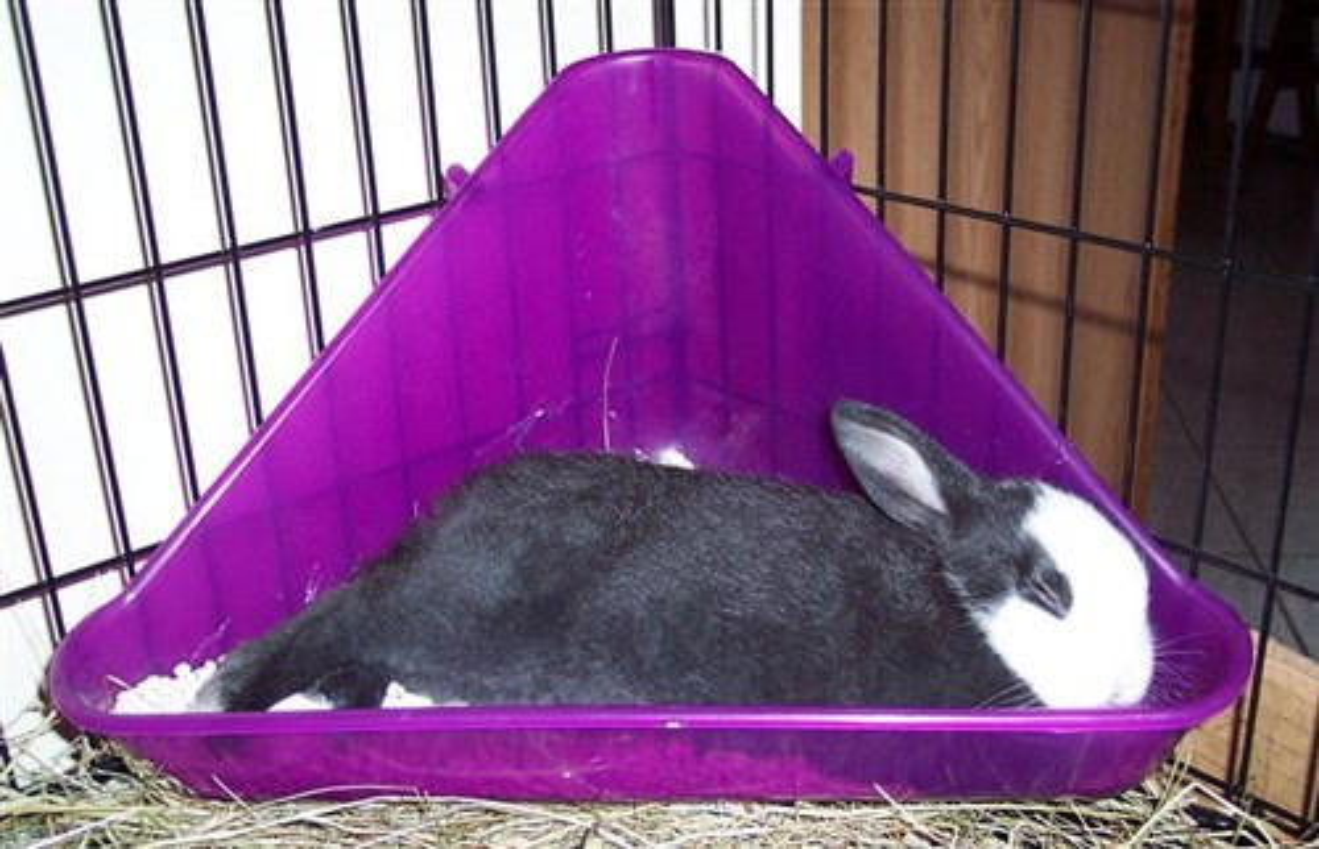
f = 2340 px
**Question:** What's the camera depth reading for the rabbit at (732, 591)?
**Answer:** 827 mm

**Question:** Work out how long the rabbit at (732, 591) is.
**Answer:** 330 mm

